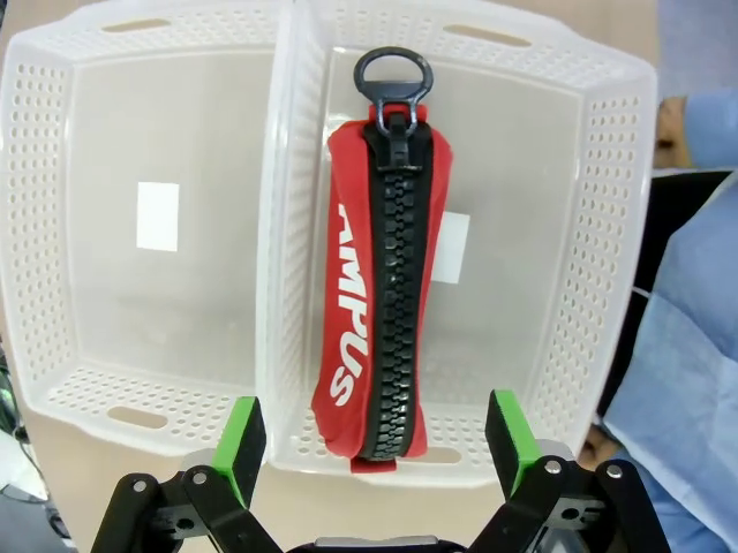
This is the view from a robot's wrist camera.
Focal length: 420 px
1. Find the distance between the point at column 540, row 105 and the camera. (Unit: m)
Roughly 0.263 m.
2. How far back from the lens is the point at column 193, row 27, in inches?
8.3 in.
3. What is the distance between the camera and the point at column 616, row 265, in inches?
9.0 in or so.
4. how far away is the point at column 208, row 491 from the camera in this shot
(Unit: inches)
3.5 in or so.
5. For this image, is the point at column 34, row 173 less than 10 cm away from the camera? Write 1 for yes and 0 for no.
0
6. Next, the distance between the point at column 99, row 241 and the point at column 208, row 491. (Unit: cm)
My estimate is 28.0 cm.
